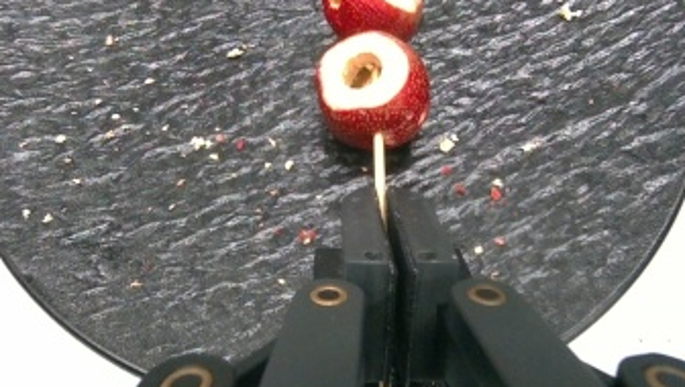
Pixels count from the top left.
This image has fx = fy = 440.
Prompt: How far is the thin wooden skewer at x=378, y=163 from me, looking through this camera, in centimetres? Digits only.
Response: 10.9

Prompt: How far is the point at x=496, y=115 from me, looking through this camera, in centimetres? Digits only.
Response: 13.2

Prompt: How far is the point at x=482, y=204 from me, looking through this camera, in centimetres? Digits only.
Response: 12.0

